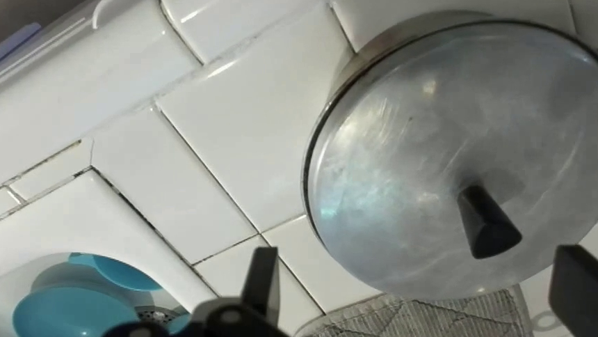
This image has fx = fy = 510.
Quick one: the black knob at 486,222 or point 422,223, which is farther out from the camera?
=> point 422,223
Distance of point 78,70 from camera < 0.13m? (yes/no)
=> no
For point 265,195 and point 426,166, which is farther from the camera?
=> point 265,195
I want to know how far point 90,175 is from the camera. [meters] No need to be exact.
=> around 0.31m
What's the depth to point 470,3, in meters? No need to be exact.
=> around 0.26m
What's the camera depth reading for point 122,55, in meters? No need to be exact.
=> around 0.28m
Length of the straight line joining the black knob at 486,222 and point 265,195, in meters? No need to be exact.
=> around 0.15m
